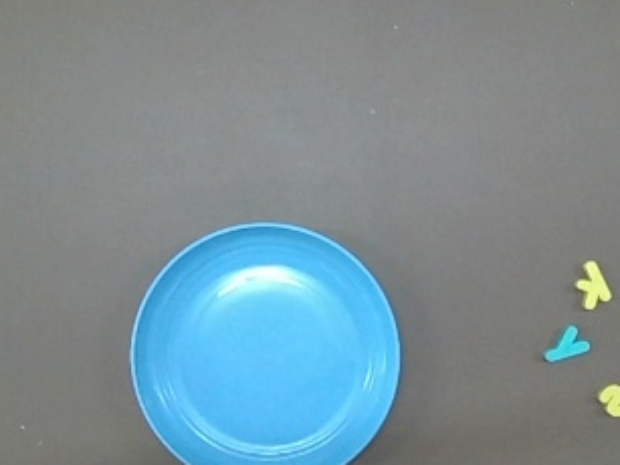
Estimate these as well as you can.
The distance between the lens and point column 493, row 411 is 0.590 m.
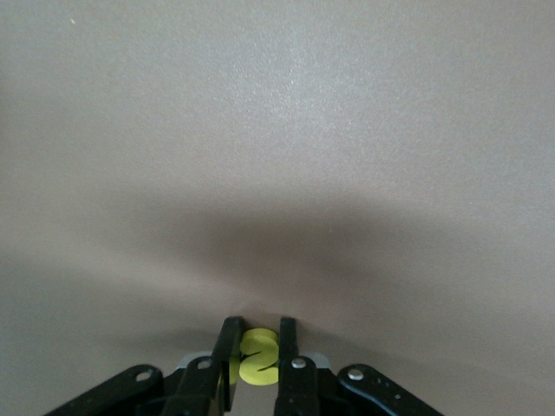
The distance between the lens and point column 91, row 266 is 0.156 m.
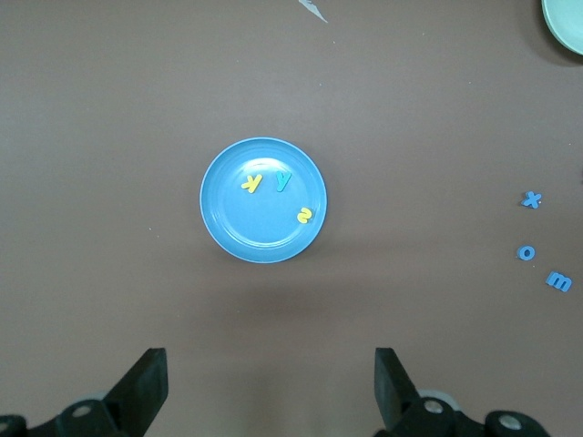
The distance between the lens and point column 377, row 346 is 0.608 m.
